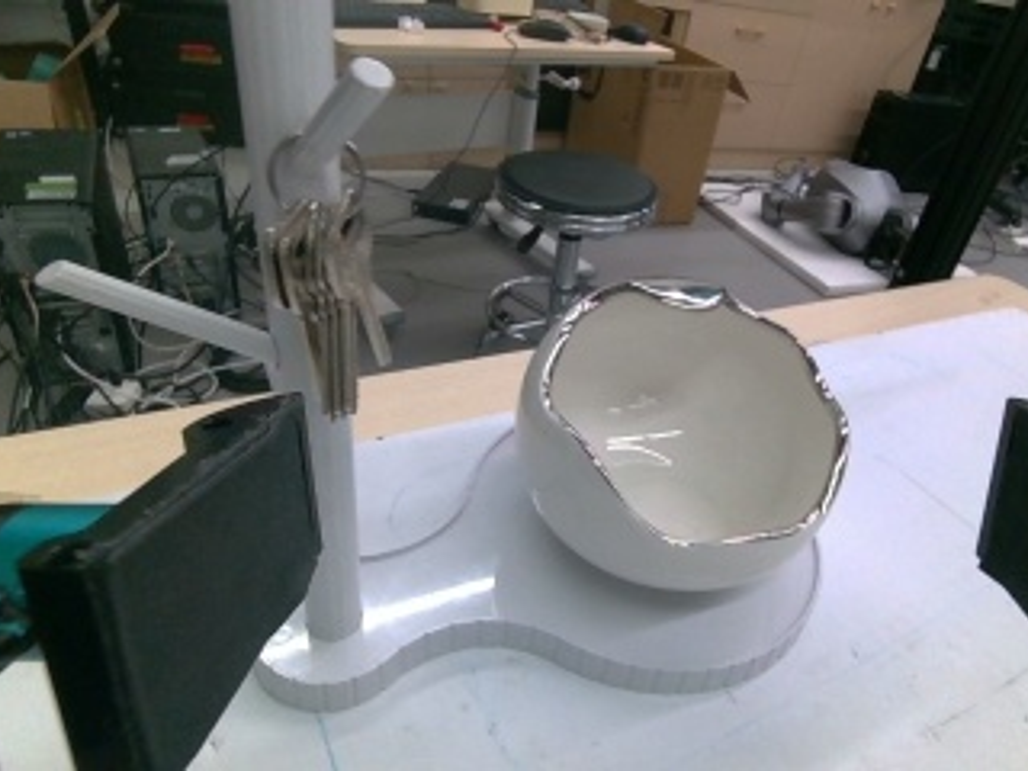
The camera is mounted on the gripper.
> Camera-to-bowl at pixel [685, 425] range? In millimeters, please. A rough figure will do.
341 mm.
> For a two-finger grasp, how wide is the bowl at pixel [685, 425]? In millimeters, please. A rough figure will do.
125 mm.
